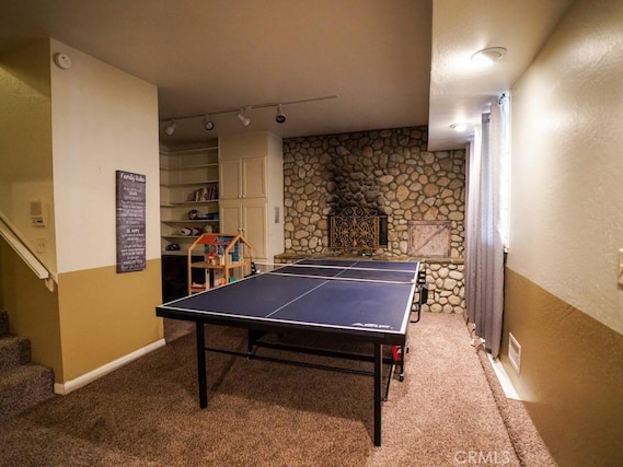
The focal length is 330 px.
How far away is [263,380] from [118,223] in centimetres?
177

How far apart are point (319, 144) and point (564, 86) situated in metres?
3.67

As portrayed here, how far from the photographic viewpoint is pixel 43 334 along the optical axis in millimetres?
2450

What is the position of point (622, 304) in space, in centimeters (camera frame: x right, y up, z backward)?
(102, -23, -111)

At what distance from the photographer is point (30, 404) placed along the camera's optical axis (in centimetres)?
226

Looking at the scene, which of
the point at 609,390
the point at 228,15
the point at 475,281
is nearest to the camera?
the point at 609,390

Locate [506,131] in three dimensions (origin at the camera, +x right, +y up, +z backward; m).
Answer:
(1.53, 0.80, -2.62)

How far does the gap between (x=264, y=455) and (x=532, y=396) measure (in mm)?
1567

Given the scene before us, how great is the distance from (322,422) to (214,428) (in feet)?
2.13

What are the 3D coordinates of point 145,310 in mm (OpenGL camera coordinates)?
(-1550, -713, -3078)

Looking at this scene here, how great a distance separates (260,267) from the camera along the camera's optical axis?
4.82 metres

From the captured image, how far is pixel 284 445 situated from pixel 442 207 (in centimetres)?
373

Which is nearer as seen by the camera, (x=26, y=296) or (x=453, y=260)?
(x=26, y=296)

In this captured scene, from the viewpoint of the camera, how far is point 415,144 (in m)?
4.63

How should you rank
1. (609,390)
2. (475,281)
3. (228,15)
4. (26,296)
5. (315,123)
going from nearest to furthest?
(609,390)
(228,15)
(26,296)
(475,281)
(315,123)

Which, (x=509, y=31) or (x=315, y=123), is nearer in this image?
(x=509, y=31)

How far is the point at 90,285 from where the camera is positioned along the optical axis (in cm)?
258

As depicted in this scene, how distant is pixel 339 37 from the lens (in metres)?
2.35

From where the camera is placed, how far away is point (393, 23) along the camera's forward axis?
2.18 meters

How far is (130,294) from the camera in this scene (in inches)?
115

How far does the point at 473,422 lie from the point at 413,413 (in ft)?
1.14

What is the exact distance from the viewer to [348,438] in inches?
74.3

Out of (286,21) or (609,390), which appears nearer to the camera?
(609,390)
